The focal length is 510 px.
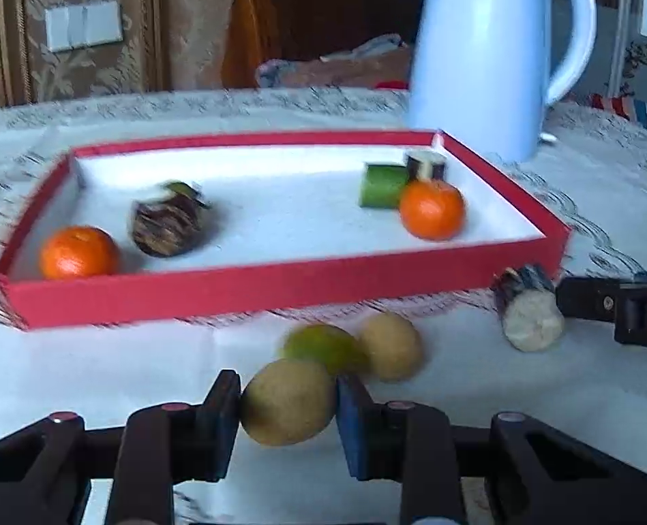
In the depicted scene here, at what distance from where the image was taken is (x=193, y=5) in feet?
3.888

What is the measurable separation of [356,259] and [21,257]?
0.188 metres

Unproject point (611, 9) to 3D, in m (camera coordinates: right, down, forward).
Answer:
(2.060, -1.758, 2.845)

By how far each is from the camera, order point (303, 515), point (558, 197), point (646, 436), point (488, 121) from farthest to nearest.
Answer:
1. point (488, 121)
2. point (558, 197)
3. point (646, 436)
4. point (303, 515)

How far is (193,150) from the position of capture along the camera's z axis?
395mm

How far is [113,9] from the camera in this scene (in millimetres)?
959

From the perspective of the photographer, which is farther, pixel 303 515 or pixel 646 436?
pixel 646 436

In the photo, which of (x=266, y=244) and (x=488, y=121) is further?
(x=488, y=121)

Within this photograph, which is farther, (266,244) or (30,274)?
(266,244)

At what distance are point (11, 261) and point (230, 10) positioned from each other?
3.967ft

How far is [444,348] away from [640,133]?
27.84 inches

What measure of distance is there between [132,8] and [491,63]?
0.891 meters

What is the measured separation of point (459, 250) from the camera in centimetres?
26.6

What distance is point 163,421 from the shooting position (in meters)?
0.095

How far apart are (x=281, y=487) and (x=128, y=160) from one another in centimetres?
30.2

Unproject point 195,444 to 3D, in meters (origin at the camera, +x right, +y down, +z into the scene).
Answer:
(-0.027, 0.038, 0.100)

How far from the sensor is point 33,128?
0.529 metres

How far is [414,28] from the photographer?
73.62 inches

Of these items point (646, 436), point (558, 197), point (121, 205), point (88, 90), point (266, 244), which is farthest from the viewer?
point (88, 90)

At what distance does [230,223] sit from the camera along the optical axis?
34.2cm

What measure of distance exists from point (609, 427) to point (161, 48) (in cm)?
119.7

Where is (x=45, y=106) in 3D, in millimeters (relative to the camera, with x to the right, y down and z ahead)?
(-400, -229, 638)

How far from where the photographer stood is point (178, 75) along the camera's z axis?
1.234 metres
